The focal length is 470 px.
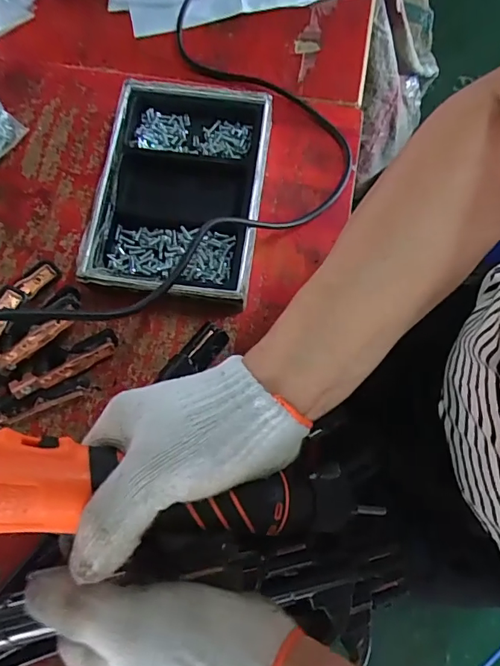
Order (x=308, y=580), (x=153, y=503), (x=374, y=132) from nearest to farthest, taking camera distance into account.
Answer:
(x=153, y=503) < (x=308, y=580) < (x=374, y=132)

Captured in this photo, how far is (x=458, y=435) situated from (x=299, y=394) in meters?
0.233

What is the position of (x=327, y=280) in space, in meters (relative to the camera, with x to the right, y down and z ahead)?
(0.044, -0.030, 0.265)

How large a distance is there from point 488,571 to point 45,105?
2.131 feet

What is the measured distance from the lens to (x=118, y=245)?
18.06 inches

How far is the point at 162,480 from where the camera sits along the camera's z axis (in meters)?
0.216

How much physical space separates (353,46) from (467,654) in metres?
1.191

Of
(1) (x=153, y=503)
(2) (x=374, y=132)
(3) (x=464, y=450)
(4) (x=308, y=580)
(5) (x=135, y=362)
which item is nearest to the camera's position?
(1) (x=153, y=503)

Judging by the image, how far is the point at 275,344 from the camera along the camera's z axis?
0.251 metres

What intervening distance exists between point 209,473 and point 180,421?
2.8 cm

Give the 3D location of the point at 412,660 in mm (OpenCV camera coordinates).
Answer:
(355, 715, 1026)

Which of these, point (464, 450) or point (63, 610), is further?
point (464, 450)

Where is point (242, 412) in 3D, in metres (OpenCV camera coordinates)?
(-0.004, 0.039, 0.231)

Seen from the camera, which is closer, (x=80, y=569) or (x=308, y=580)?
(x=80, y=569)

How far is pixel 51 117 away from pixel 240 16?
244 mm

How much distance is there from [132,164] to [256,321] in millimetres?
199

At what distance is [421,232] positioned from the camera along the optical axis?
0.271 metres

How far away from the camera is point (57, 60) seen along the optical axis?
534 millimetres

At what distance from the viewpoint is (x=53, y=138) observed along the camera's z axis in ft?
1.664

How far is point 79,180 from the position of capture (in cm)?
49.8

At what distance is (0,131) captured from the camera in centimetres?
50.2

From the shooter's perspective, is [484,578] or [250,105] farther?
[250,105]

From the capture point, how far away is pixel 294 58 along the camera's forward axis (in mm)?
536
